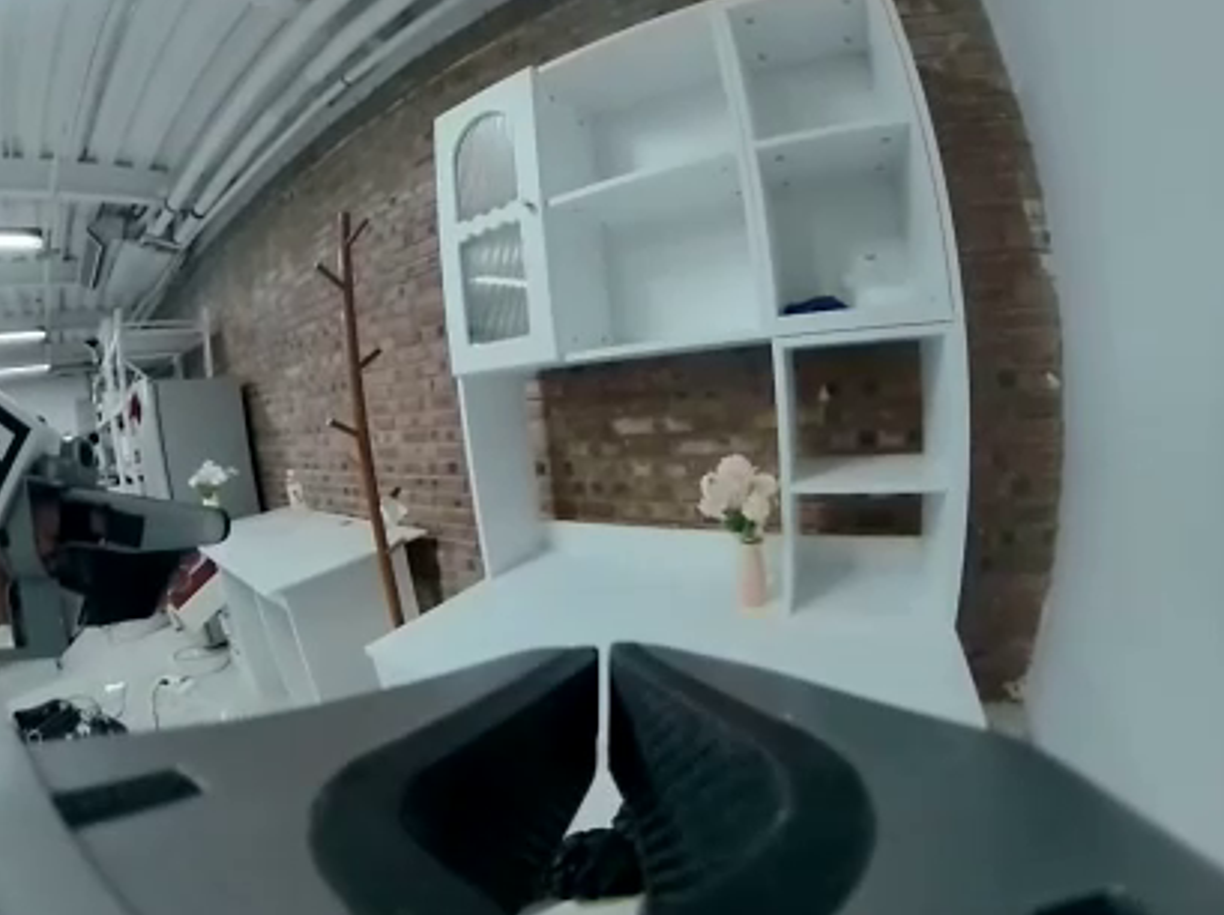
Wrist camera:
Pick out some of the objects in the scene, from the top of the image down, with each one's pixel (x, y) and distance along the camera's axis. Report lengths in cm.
white cabinet: [492, 225], 91.6 cm
flower vase: [752, 563], 81.0 cm
white cabinet: [303, 608], 116.2 cm

